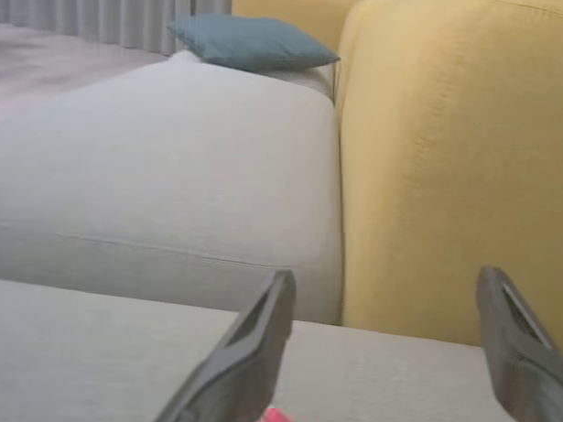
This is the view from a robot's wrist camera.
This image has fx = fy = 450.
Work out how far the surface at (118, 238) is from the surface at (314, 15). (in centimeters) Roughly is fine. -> Looks like 238cm.
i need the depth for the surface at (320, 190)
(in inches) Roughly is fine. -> Close to 29in.
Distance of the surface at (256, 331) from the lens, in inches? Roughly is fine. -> That's 4in.
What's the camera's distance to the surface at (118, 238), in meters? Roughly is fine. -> Depth: 0.54m.
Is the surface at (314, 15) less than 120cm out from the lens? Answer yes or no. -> no
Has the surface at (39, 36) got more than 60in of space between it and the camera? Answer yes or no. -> yes
